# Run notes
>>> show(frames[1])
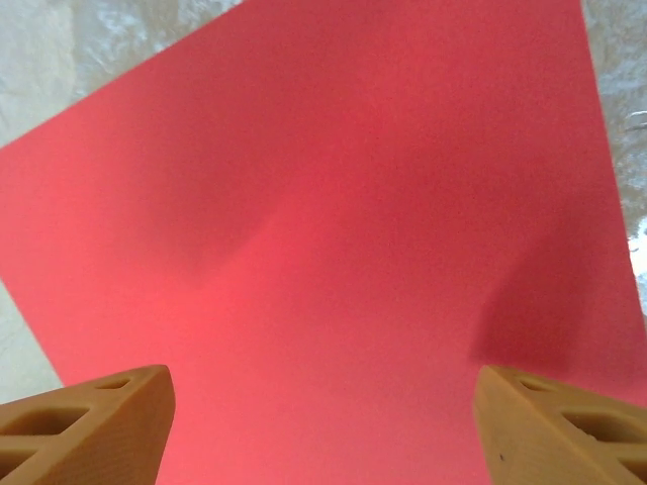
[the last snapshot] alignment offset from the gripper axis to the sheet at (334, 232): 0.2 cm to the right, 2.7 cm up
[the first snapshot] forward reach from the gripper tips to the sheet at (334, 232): 2.5 cm
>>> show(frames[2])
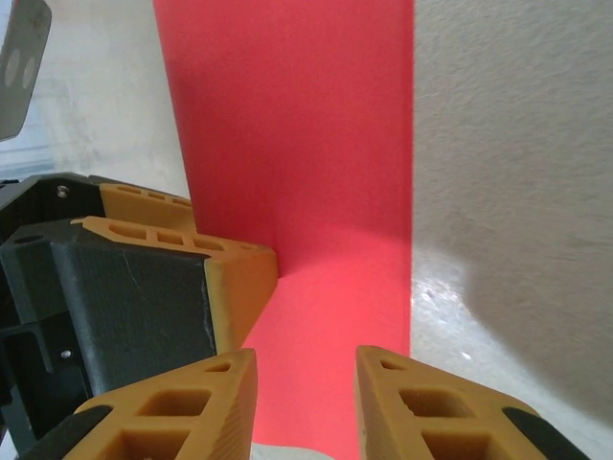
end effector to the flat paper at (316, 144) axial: 4.7 cm
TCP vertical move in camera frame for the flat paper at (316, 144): up
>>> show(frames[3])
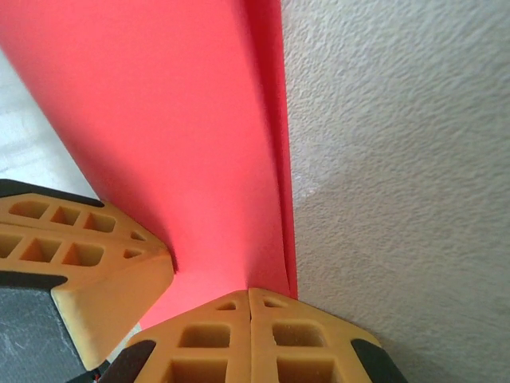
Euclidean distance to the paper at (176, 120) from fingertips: 5.7 cm
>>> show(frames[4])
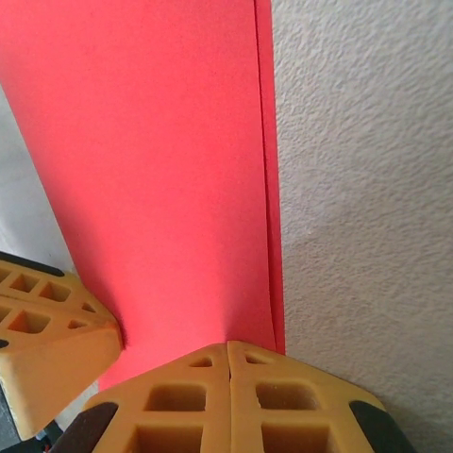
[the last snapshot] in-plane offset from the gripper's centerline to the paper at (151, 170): 2.0 cm to the left, 4.5 cm up
